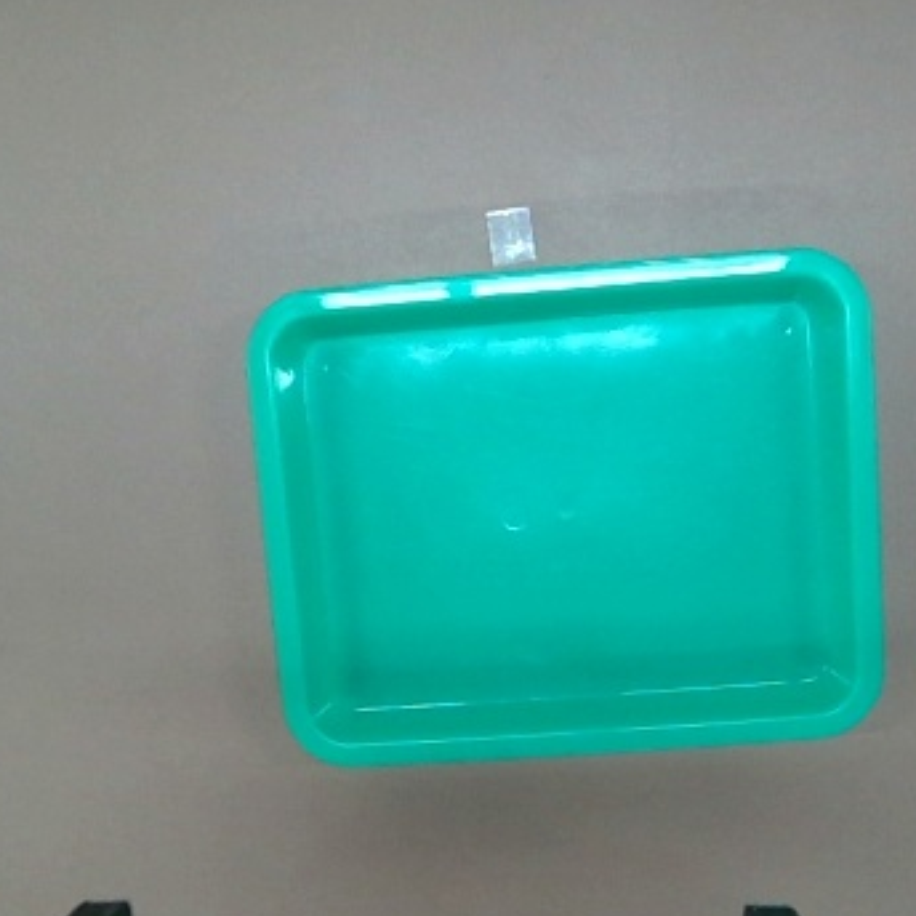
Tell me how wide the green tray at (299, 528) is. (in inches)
12.9 inches.
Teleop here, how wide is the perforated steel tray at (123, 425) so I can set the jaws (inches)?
No perforated steel tray in view, so I can't say.
